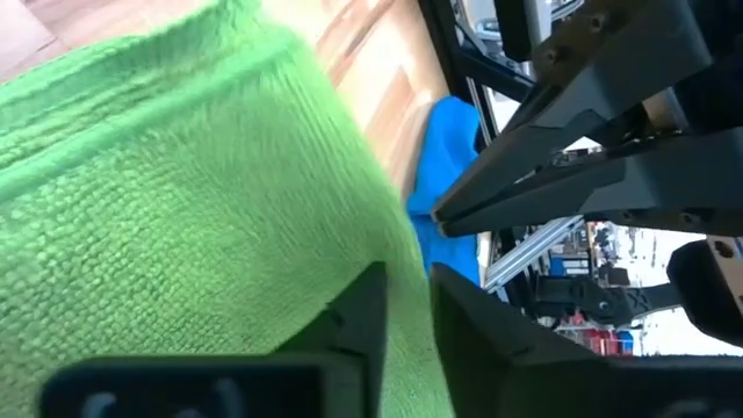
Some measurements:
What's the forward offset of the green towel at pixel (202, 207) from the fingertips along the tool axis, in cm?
1.9 centimetres ahead.
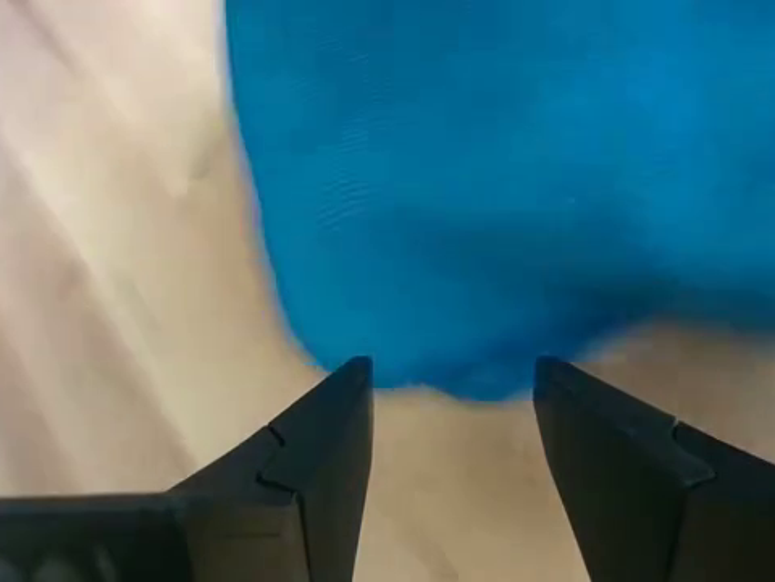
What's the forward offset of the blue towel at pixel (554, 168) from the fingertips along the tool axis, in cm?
3.6 centimetres ahead.
